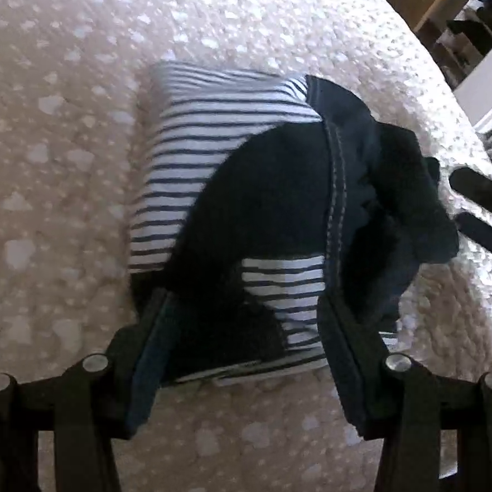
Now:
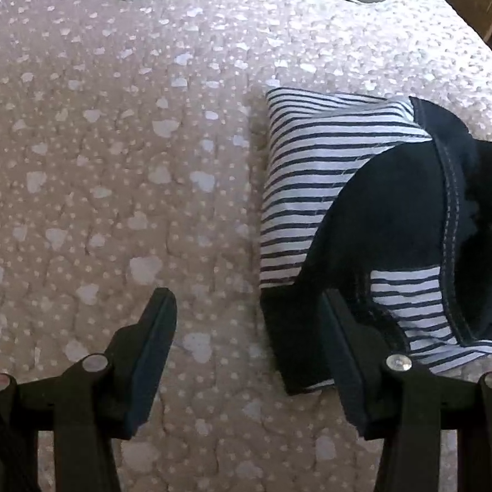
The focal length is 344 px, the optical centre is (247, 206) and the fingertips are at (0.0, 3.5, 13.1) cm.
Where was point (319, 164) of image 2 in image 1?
[192, 144]
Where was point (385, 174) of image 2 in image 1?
[264, 155]
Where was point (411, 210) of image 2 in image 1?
[291, 194]
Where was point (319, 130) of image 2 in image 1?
[195, 108]
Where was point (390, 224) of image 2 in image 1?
[266, 209]
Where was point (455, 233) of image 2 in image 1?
[342, 220]
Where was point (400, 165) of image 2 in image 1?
[282, 147]
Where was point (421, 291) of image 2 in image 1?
[301, 281]
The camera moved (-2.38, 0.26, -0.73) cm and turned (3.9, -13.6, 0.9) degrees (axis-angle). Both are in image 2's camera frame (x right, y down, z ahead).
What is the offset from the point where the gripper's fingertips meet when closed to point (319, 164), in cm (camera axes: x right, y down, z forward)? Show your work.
In image 1: (192, 144)
Lens distortion: too large to triangulate
Depth ≈ 16.8 cm
Right of the camera = (x - centre x) × depth / focal length = (319 - 247) × 16.8 / 344 = 3.5 cm
Down from the camera = (y - centre y) × depth / focal length = (164 - 206) × 16.8 / 344 = -2.1 cm
From the fingertips = (right, down, depth) - fingertips = (3.5, -2.1, 16.8) - (0.0, 3.5, 13.1) = (3.5, -5.6, 3.7) cm
Between the fingers? no
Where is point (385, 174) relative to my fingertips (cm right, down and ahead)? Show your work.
In image 1: (264, 155)
Lens distortion: too large to triangulate
Depth ≈ 15.6 cm
Right of the camera ≈ 6.7 cm
Down from the camera ≈ -1.6 cm
From the fingertips = (right, down, depth) - fingertips = (6.7, -1.6, 15.6) - (0.0, 3.5, 13.1) = (6.7, -5.1, 2.5) cm
Between the fingers? no
